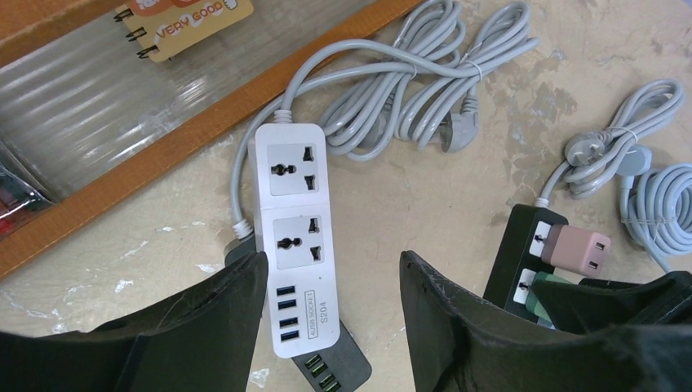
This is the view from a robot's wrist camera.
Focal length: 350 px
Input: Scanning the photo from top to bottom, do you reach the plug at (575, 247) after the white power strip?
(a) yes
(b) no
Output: a
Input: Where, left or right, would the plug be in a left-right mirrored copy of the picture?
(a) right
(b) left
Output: b
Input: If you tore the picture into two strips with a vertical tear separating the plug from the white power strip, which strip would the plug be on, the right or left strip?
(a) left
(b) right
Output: b
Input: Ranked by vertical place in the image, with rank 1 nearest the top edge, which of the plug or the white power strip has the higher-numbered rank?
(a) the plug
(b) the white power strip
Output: a
